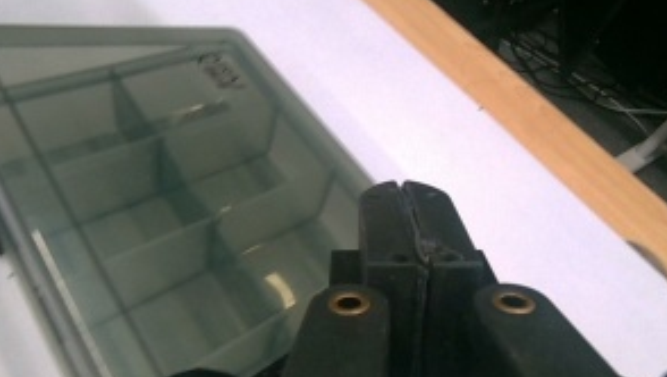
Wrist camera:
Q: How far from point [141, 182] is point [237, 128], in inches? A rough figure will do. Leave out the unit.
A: 2
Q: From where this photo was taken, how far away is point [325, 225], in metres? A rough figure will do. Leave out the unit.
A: 0.26
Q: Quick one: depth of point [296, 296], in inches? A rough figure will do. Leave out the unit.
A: 9
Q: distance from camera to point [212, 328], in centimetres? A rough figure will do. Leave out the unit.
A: 21
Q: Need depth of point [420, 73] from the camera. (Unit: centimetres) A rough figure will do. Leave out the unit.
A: 36
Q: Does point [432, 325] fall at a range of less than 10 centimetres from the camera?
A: yes
